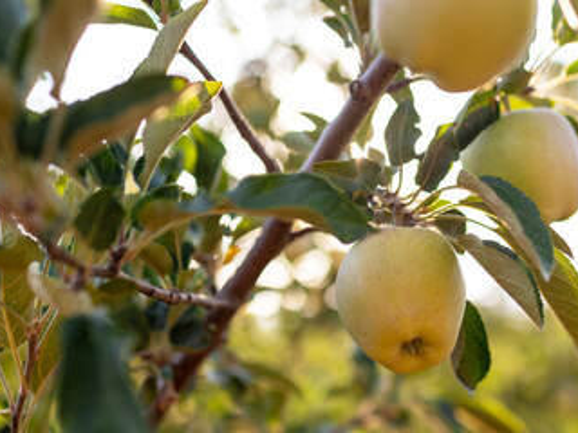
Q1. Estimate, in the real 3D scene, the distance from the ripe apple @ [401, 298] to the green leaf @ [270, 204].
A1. It's about 11.0cm.

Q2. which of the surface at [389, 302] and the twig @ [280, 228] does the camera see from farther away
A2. It's the twig @ [280, 228].

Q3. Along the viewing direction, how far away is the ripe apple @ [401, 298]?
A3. 65.1cm from the camera.

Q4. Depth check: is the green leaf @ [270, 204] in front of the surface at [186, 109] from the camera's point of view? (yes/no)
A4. yes

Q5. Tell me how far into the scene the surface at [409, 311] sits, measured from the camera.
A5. It's roughly 65.0cm from the lens.

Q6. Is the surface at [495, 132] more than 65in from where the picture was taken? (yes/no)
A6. no

